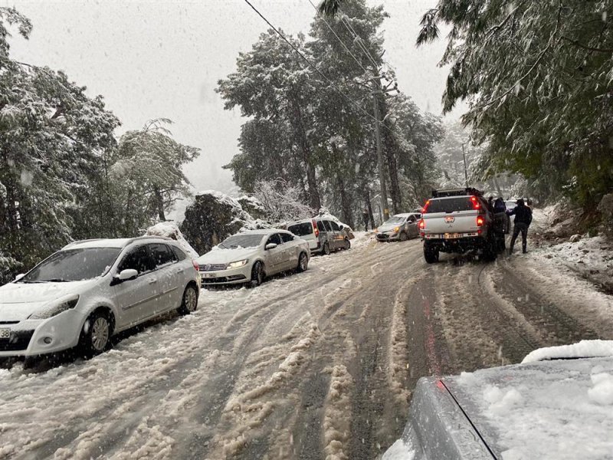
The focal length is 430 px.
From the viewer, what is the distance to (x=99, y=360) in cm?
575

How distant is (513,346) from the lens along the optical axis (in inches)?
207

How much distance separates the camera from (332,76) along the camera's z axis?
33.5 meters

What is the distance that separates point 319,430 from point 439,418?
1966 millimetres

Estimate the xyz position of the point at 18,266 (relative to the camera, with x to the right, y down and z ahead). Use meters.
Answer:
(-8.06, 1.02, 12.12)

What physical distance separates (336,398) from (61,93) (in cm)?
1396

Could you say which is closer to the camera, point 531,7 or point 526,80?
point 531,7

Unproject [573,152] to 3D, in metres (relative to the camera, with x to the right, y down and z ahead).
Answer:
(5.62, -1.62, 9.10)

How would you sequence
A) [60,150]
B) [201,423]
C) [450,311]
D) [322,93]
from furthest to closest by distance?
[322,93], [60,150], [450,311], [201,423]

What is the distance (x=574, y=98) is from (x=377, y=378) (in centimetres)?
639

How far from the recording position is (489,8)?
692 centimetres

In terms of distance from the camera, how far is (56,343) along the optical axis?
18.0ft

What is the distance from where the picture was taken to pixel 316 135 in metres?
33.5

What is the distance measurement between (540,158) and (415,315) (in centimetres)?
776

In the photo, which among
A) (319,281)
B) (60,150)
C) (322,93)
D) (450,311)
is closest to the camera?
(450,311)

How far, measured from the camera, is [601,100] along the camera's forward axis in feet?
25.5

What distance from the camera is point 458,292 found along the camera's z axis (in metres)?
8.63

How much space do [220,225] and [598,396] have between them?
21.3 metres

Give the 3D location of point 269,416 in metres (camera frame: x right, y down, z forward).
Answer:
(-0.33, 1.64, 3.81)

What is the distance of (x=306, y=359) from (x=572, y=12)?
21.7 ft

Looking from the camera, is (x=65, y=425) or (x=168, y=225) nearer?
(x=65, y=425)

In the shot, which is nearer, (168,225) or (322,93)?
(168,225)

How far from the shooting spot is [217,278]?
37.3 ft
